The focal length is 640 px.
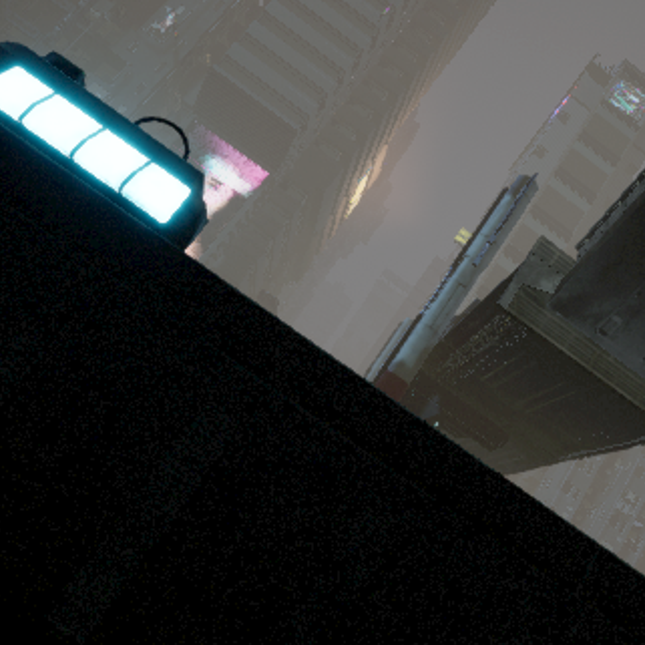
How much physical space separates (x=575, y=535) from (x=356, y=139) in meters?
70.9

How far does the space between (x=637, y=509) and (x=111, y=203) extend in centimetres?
6901

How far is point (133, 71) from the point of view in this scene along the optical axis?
6647 centimetres

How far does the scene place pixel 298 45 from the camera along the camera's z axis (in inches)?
2550

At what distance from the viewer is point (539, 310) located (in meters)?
13.3

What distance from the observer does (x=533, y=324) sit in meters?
13.1

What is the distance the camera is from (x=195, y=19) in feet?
227

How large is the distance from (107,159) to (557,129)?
85163mm

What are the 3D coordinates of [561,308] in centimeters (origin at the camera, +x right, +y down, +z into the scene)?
(498, -24, 1316)

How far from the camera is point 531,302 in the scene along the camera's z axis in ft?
43.6

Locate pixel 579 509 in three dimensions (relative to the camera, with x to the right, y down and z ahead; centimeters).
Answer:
(2640, 1917, 6161)

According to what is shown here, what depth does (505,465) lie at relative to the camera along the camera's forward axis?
71.5 feet

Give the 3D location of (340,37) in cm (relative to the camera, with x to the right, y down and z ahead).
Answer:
(208, -2591, 6576)

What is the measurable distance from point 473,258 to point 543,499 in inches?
1934

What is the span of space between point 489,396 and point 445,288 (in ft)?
11.8

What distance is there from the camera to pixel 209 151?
75385 mm

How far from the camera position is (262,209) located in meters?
66.1

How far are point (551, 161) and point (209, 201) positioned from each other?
41.2 meters
